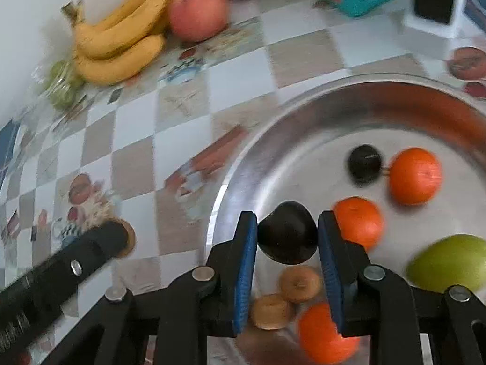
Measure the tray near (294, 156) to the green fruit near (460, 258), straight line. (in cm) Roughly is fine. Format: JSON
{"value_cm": 14}
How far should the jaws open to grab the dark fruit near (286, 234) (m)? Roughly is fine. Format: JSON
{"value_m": 0.03}
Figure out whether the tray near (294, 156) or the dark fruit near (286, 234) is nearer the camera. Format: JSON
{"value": "dark fruit"}
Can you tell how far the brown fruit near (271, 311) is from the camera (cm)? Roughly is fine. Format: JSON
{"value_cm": 16}
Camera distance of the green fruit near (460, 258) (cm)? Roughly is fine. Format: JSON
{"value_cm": 13}
